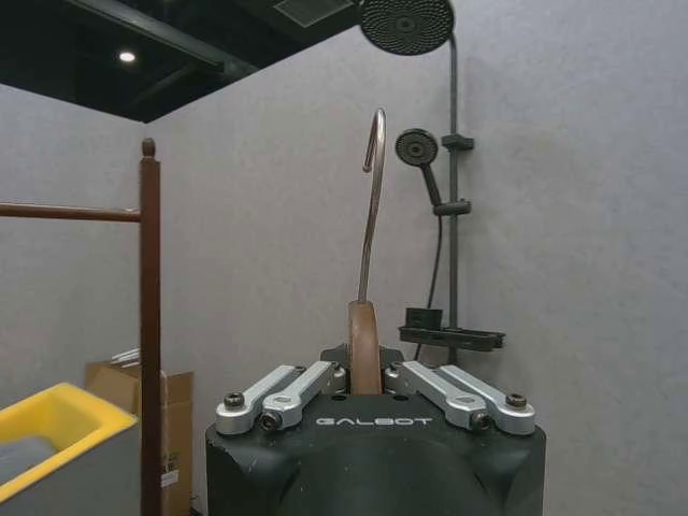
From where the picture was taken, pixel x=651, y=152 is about 96.0 cm away.
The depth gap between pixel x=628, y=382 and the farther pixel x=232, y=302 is 99.3 cm.
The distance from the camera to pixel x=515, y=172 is 115.6 cm.
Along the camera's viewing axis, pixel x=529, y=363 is 112.1 cm out.
